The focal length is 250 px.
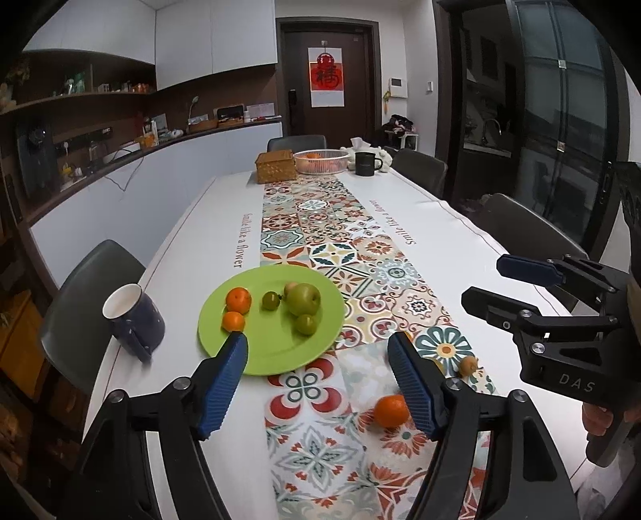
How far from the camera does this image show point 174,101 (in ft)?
5.057

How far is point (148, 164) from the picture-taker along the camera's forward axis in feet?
3.796

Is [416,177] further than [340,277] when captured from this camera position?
Yes

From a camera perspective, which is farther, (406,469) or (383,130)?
(383,130)

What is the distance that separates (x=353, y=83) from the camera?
6.230 ft

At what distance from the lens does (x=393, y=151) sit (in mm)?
1956

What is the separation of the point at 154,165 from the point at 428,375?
174.7cm

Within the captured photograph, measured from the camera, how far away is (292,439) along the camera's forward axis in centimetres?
21.9

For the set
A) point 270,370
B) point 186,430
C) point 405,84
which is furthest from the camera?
point 405,84

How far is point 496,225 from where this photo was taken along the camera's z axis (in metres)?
0.525

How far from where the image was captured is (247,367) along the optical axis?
0.905 feet

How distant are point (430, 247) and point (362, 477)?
18.41 inches

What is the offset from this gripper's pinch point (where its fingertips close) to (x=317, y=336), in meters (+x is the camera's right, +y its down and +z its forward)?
(0.000, 0.050, 0.187)

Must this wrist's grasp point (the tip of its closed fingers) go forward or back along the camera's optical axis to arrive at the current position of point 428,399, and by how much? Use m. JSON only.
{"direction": "back", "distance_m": 0.058}

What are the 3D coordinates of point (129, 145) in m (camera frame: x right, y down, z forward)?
(-1.059, -0.715, 0.943)

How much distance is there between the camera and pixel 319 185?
0.871 metres

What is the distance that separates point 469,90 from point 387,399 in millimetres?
3019

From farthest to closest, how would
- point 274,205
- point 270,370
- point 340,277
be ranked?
point 274,205 > point 340,277 > point 270,370

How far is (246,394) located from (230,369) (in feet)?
0.667

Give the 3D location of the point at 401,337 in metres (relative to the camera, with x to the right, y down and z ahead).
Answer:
(0.040, 0.032, 0.111)

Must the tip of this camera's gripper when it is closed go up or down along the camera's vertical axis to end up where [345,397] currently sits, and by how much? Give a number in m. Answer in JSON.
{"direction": "down", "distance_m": 0.110}

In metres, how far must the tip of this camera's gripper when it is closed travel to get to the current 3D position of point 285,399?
0.175

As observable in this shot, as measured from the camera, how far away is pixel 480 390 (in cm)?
23.7

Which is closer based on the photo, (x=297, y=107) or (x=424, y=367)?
(x=424, y=367)

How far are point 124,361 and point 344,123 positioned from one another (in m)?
2.557

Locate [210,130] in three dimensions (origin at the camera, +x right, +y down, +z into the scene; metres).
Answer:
(-0.882, -1.166, 1.638)

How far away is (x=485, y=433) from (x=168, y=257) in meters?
0.695
